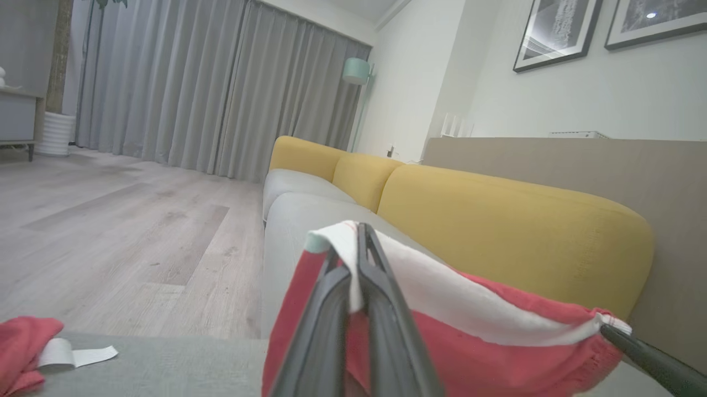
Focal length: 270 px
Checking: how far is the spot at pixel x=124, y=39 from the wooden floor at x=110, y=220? 2.65 metres
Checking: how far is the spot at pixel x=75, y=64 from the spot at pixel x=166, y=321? 3.45 metres
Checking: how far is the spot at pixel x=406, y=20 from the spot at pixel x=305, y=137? 1.76 metres
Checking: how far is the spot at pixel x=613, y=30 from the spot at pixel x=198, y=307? 2.04 metres
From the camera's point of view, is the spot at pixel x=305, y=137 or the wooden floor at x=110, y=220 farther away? The spot at pixel x=305, y=137
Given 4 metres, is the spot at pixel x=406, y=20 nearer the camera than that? Yep
